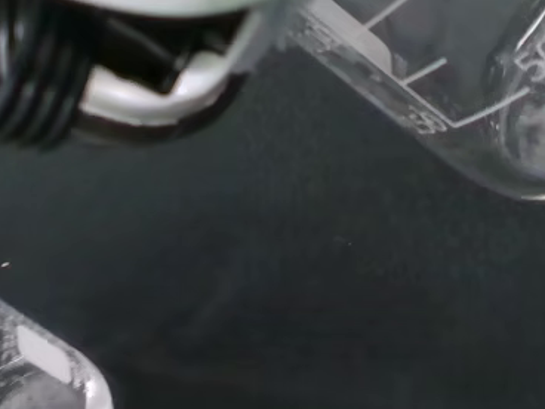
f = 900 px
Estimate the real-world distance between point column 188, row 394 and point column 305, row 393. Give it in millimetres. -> 37mm
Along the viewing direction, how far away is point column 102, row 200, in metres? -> 0.320m
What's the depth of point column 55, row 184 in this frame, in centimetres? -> 34.1cm
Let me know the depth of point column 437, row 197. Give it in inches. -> 9.5in
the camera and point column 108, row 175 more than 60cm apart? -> no
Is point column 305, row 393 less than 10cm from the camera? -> no
